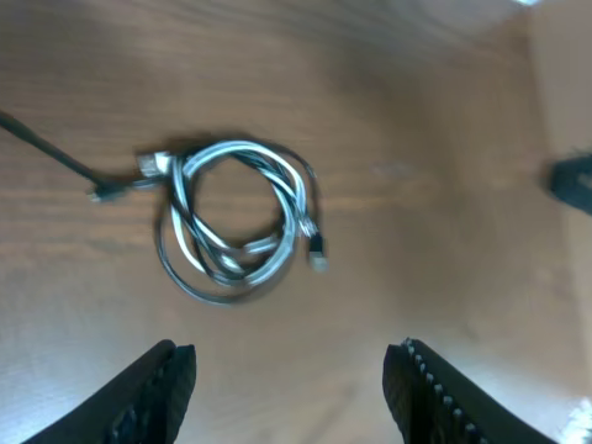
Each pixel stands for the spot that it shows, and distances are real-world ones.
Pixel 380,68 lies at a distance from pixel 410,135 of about 9.3 cm.
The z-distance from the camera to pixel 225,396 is 33.6 cm.
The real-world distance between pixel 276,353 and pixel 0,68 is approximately 30.7 cm.
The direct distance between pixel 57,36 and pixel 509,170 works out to 67.2 cm.
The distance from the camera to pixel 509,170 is 68.5 cm.
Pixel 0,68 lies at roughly 26.5 cm from the camera.
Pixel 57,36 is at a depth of 28.8 cm.
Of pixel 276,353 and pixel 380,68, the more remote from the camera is pixel 380,68.
